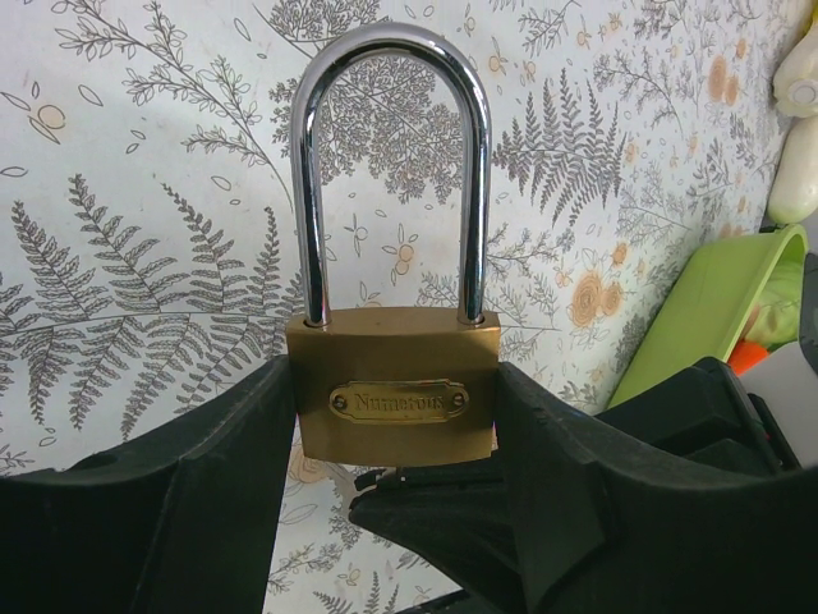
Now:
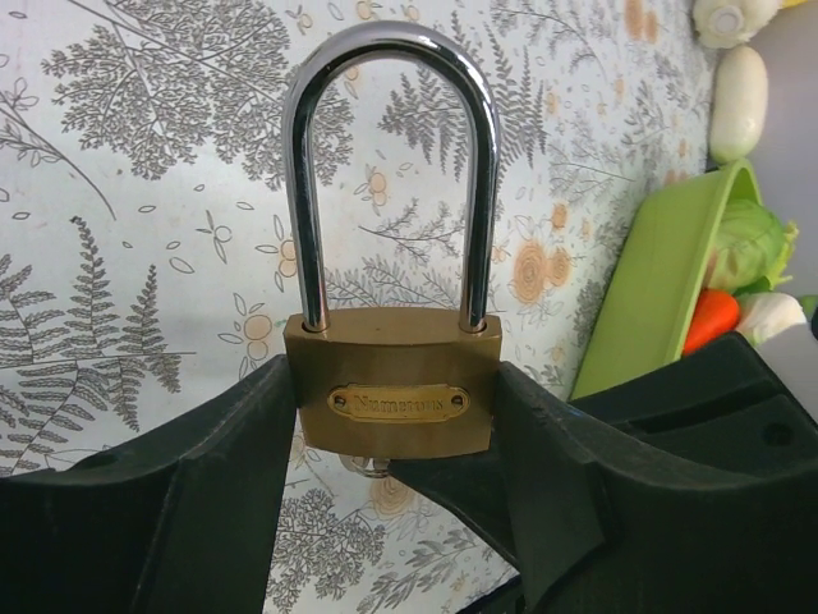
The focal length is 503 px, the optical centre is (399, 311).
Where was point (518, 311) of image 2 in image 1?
[570, 332]
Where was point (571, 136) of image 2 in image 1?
[643, 183]
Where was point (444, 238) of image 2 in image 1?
[522, 260]
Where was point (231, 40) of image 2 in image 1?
[395, 81]
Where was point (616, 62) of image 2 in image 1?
[694, 120]
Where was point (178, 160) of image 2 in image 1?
[341, 172]
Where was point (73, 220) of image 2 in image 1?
[266, 209]
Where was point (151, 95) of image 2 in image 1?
[333, 120]
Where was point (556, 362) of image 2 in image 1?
[595, 383]
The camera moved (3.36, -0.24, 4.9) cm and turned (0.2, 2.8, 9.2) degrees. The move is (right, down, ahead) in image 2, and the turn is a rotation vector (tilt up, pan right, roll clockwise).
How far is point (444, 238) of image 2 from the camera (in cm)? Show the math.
In image 1: (522, 260)
Lens distortion: small
Without the rotation = (522, 260) rotated by (-0.2, -2.8, -9.2) degrees = (487, 245)
Parallax in x = 487 - 444 = 43 px
Pixels from centre = 487 - 399 = 88 px
Depth = (focal length * move right - pixels from centre * move ahead) / parallax = (503 * 3.36 - 88 * 4.9) / 43 = (1690.08 - 431.2) / 43 = 1258.88 / 43 = 29.3 cm
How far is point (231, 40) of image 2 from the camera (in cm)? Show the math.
In image 1: (395, 81)
Lens distortion: small
Without the rotation = (395, 81) rotated by (-0.2, -2.8, -9.2) degrees = (334, 88)
Parallax in x = 334 - 231 = 103 px
Pixels from centre = 334 - 399 = -65 px
Depth = (focal length * move right - pixels from centre * move ahead) / parallax = (503 * 3.36 - (-65) * 4.9) / 103 = (1690.08 - (-318.5)) / 103 = 2008.58 / 103 = 19.5 cm
